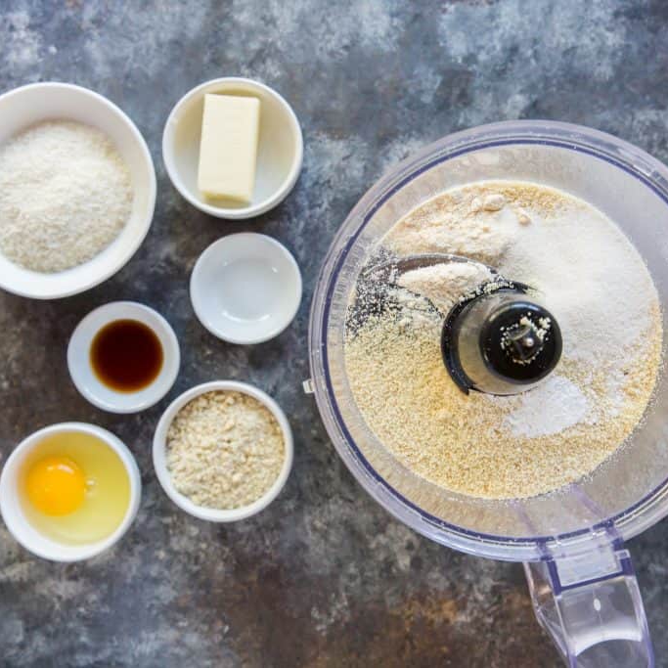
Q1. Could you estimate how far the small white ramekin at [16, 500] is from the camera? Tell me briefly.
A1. The camera is 64.3 cm from the small white ramekin at [16, 500].

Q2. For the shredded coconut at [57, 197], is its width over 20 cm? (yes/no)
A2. no

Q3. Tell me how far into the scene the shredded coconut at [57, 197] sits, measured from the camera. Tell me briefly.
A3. About 63.3 cm.

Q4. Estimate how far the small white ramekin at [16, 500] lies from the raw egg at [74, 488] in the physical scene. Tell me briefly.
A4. 3.2 cm or so.

